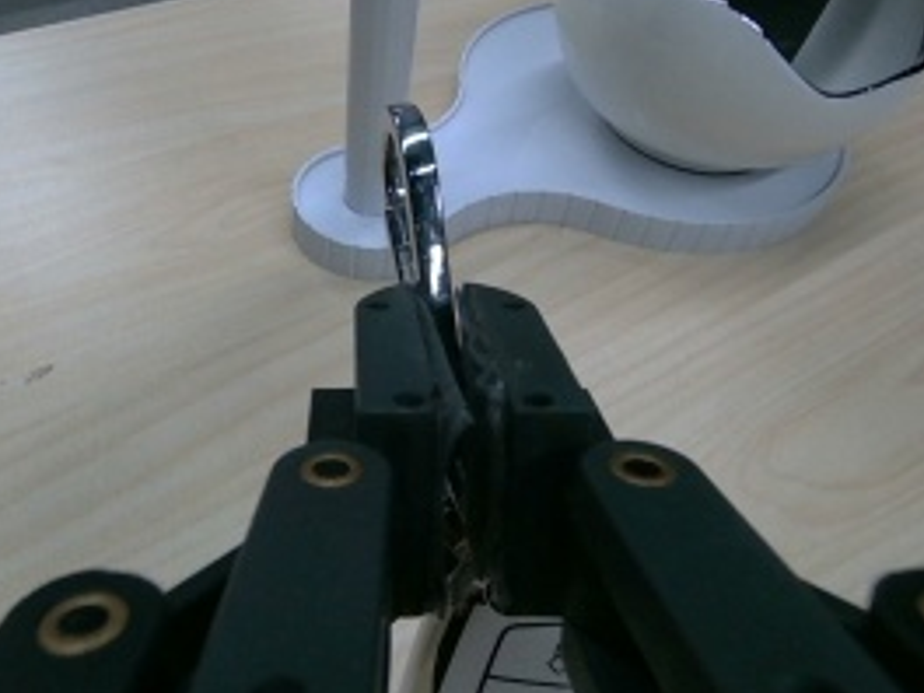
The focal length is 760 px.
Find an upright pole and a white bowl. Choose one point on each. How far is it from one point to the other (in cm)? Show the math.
Upright pole: pixel (390, 15), depth ≈ 22.2 cm
White bowl: pixel (687, 85), depth ≈ 25.6 cm
Gap in the image plane ≈ 10.2 cm
Depth gap = 25.6 - 22.2 = 3.4 cm
Straight-line distance = sqrt(gap in the image plane^2 + depth gap^2) = sqrt(10.2^2 + 3.4^2) = 10.8 cm
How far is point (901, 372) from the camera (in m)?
0.26
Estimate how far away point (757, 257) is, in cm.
29.5
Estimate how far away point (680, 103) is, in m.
0.26
